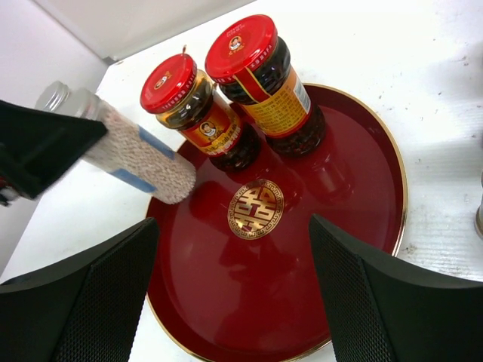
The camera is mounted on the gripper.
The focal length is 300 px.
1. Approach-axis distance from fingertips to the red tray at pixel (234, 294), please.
approximately 2.4cm
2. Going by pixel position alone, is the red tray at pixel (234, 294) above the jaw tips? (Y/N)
N
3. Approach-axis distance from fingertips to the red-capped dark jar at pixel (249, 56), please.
approximately 13.2cm
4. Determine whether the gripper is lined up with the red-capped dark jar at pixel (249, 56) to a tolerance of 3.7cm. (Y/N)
Y
